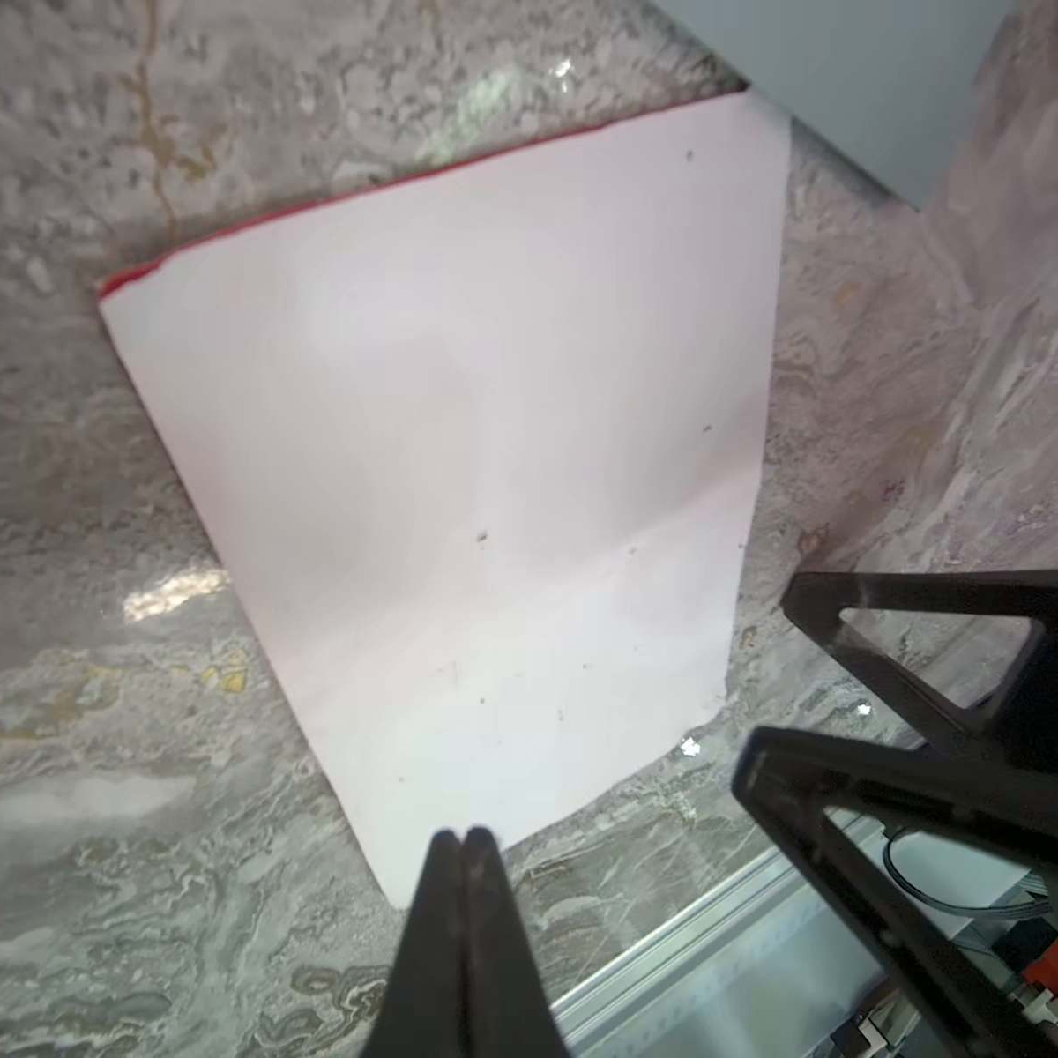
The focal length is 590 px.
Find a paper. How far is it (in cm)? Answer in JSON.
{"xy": [449, 372], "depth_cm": 10.8}
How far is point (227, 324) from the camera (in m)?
0.089
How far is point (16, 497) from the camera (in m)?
0.087
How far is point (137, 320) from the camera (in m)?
0.084
